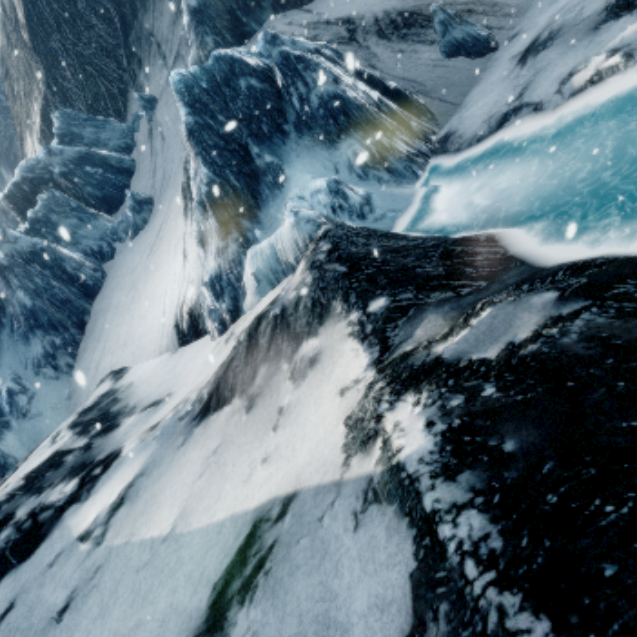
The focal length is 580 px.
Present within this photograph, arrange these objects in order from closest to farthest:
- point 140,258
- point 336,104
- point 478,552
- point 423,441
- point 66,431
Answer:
point 478,552 → point 423,441 → point 336,104 → point 66,431 → point 140,258

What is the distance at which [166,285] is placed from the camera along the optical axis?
18.7 m

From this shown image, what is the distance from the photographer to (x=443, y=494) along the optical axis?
3465 millimetres

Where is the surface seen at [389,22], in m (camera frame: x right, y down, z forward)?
(2.36, -9.90, 18.09)

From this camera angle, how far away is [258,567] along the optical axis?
15.8 ft

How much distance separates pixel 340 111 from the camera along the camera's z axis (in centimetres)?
1424

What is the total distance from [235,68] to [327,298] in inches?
457

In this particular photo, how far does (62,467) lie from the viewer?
12792 millimetres

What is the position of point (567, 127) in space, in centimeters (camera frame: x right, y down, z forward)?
(412, -317, 913)

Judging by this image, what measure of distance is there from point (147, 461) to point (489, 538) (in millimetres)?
7431

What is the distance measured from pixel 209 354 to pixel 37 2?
111ft

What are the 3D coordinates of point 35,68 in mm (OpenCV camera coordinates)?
(-17732, -15765, 35022)

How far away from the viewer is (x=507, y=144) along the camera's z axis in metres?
10.6

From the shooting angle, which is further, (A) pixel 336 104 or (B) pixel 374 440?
(A) pixel 336 104

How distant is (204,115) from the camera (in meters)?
16.0

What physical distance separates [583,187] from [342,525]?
18.8ft

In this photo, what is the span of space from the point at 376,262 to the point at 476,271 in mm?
1410

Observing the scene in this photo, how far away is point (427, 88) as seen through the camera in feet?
53.1

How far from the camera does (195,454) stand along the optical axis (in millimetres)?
8433

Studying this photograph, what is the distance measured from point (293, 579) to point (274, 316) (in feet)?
15.5

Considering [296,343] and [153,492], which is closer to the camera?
[296,343]

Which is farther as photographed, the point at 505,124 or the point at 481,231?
the point at 505,124

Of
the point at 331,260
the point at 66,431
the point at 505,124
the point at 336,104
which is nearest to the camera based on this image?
the point at 331,260
